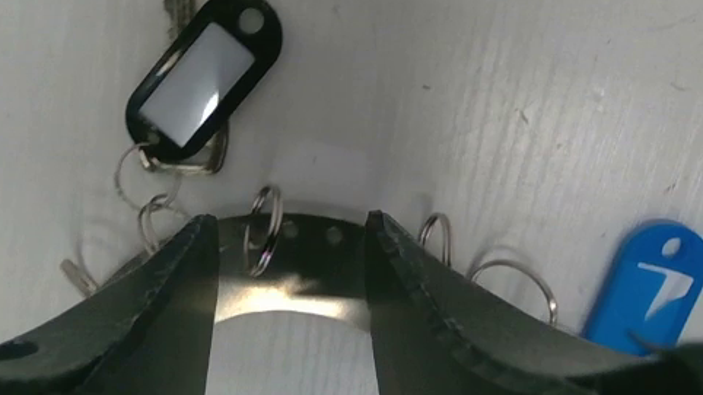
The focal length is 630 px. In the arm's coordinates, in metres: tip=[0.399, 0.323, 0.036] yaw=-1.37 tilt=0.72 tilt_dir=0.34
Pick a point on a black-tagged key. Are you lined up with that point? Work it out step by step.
Black-tagged key: at (202, 82)
Spot straight below the gripper: (299, 204)
Gap right in the picture ≈ -0.025 m
Gap up in the picture ≈ 0.033 m
Picture right, in the arm's axes = (cos(yaw), sin(yaw)) = (cos(-1.37), sin(-1.37)) = (0.199, -0.980)
Picture up, in the arm's axes = (-sin(yaw), cos(yaw)) = (0.980, 0.199)
Move = gap right × picture right + gap up × picture up = -0.025 × (0.199, -0.980) + 0.033 × (0.980, 0.199) = (0.027, 0.031) m
Goal = tip + move = (0.399, 0.323) + (0.027, 0.031) = (0.426, 0.354) m
Length of the move = √(0.027² + 0.031²) = 0.041 m
Lined up (within 0.02 m)? 0.041 ≥ 0.02, so no
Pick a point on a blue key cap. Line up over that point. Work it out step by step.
Blue key cap: at (651, 283)
Spot straight below the gripper: (299, 204)
Gap right in the picture ≈ 0.091 m
Gap up in the picture ≈ -0.019 m
Picture right, in the arm's axes = (cos(yaw), sin(yaw)) = (cos(-1.37), sin(-1.37)) = (0.199, -0.980)
Picture up, in the arm's axes = (-sin(yaw), cos(yaw)) = (0.980, 0.199)
Move = gap right × picture right + gap up × picture up = 0.091 × (0.199, -0.980) + (-0.019) × (0.980, 0.199) = (-0.001, -0.093) m
Goal = tip + move = (0.399, 0.323) + (-0.001, -0.093) = (0.398, 0.230) m
Length of the move = √((-0.001)² + (-0.093)²) = 0.093 m
Lined up before the move (within 0.02 m)? 0.093 ≥ 0.02, so no
